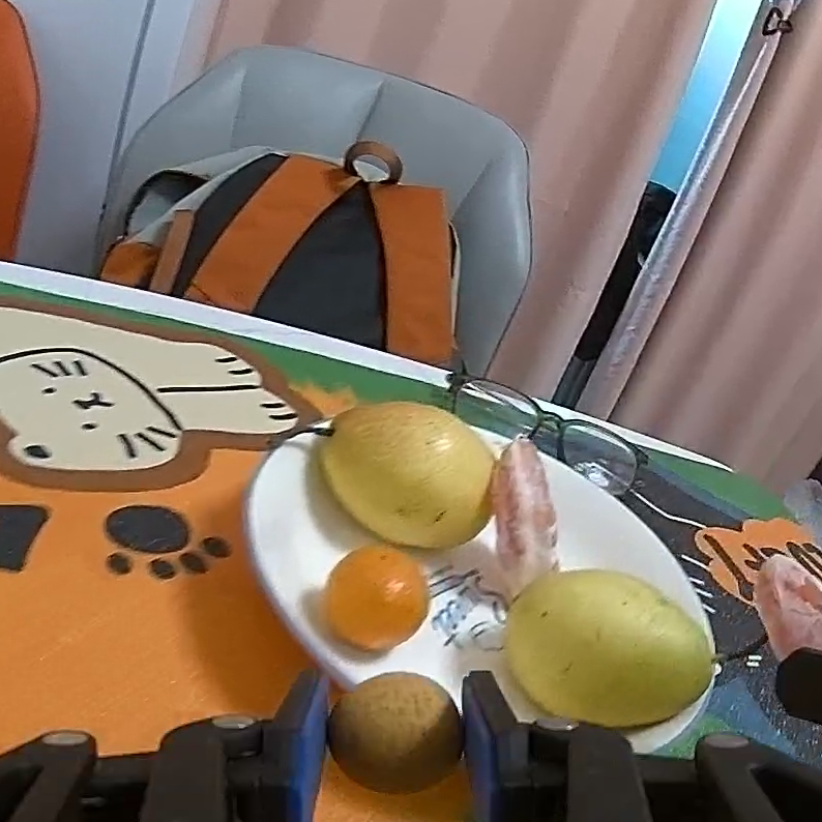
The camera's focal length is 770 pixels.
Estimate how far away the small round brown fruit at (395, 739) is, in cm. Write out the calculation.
True size ≈ 2.2 cm
Edge pixels: (395, 673), (395, 793)
Size in the image = 793 − 673 = 120 px
Depth = focal length × true size / size in the image = 770 × 2.2 / 120 = 14.1 cm
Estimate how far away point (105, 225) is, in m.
0.763
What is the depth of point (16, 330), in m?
0.404
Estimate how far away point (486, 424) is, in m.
0.467
